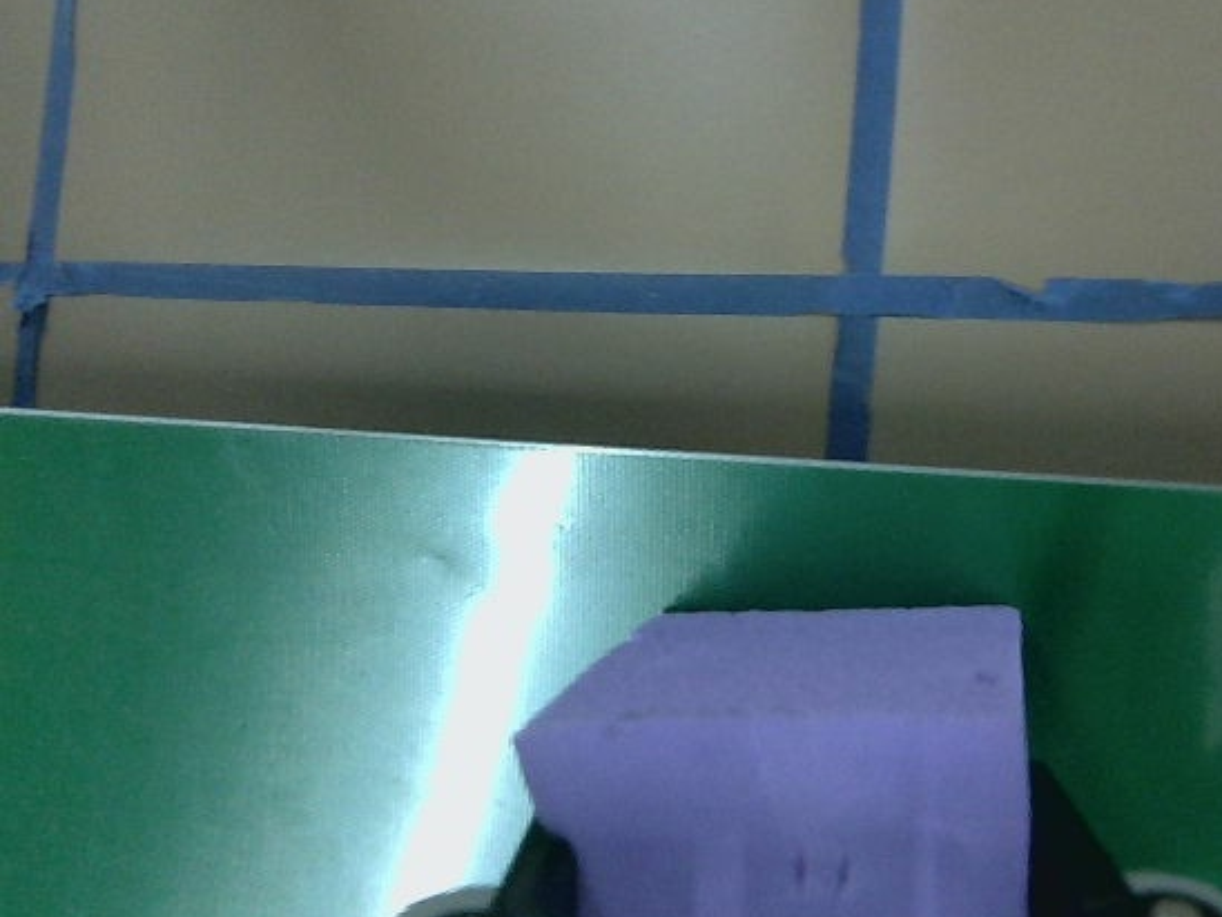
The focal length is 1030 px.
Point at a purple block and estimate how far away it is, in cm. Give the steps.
Pixel: (786, 793)
Opposite edges: (535, 802), (1025, 791)
Size in pixels = √((1025 - 535)² + (802 - 791)²) = 490 px
True size ≈ 6.1 cm
Depth = focal length × true size / size in pixels = 1030 × 6.1 / 490 = 12.8 cm
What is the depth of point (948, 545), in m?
0.17
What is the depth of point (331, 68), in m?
0.27
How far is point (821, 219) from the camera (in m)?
0.24
